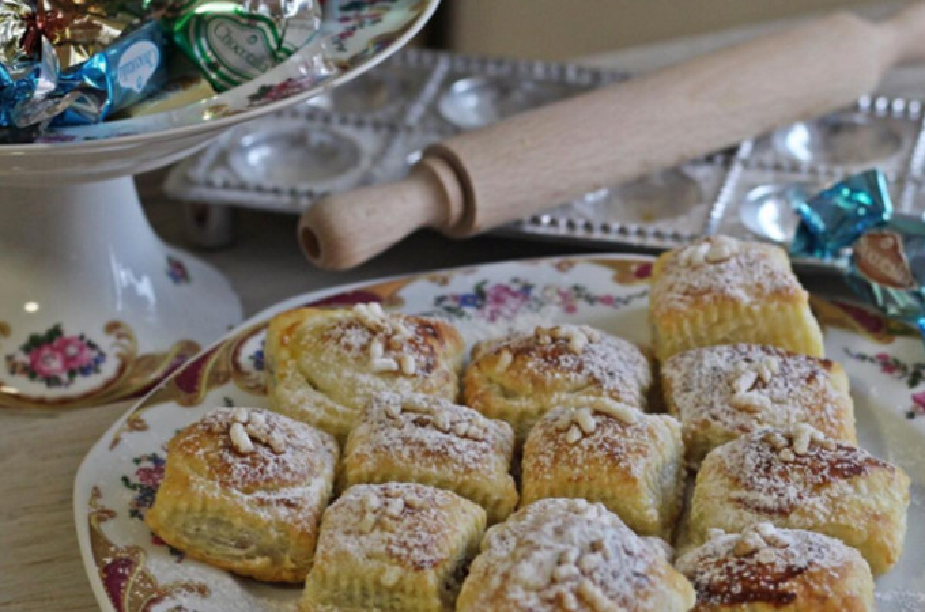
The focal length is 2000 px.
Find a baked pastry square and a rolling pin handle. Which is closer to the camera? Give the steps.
Baked pastry square: pixel (803, 491), depth ≈ 56.8 cm
Rolling pin handle: pixel (381, 215), depth ≈ 69.9 cm
Compare the depths: 56.8 < 69.9
Answer: baked pastry square
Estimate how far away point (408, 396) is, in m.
0.609
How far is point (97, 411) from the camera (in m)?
0.683
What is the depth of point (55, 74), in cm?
59.4
